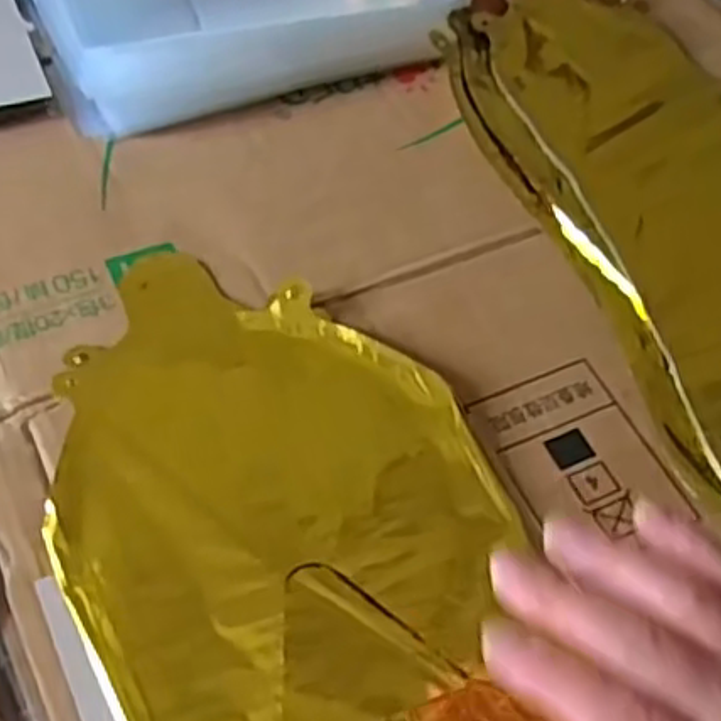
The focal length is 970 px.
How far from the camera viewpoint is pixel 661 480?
1.357 ft

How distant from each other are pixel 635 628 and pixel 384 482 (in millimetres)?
135

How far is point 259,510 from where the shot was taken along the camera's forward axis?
38.3cm

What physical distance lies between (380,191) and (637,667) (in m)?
0.292

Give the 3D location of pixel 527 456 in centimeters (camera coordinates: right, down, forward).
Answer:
(7.2, 4.2, 41.6)

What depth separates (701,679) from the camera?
0.280m

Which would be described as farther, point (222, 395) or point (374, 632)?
point (222, 395)

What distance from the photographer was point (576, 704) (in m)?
0.280

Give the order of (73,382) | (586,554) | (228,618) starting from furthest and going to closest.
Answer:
(73,382), (228,618), (586,554)

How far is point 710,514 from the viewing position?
40.7 cm

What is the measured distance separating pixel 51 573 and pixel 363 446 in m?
0.133

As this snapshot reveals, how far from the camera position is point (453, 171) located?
20.30 inches

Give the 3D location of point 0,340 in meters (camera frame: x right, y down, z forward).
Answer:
(-0.159, -0.008, 0.431)

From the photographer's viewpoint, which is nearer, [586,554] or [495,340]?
[586,554]

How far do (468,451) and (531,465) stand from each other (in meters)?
0.028

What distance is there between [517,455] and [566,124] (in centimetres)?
21.6

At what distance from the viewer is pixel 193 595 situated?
360mm

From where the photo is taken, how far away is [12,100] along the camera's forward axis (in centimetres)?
52.0

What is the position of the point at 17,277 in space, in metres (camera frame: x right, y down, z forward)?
(-0.159, -0.037, 0.455)

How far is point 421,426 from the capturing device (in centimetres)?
41.1

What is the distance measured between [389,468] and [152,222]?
18.0 centimetres

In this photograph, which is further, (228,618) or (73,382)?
(73,382)

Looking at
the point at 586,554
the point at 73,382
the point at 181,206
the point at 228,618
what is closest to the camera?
the point at 586,554
